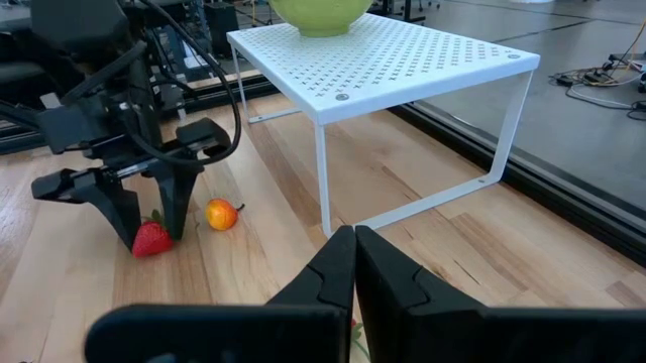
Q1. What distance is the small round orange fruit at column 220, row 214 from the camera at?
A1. It's 32.5cm away.

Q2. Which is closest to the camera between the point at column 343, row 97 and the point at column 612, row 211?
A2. The point at column 343, row 97, it seems.

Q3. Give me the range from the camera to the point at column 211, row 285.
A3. It's about 28.0cm away.

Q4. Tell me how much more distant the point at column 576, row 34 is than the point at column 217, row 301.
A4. 348.3cm.

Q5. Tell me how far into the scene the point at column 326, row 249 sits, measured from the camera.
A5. Close to 8.4cm.

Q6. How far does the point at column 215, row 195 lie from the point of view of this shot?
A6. Roughly 38.3cm from the viewpoint.

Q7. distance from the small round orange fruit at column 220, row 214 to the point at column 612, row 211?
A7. Estimated: 36.4cm.

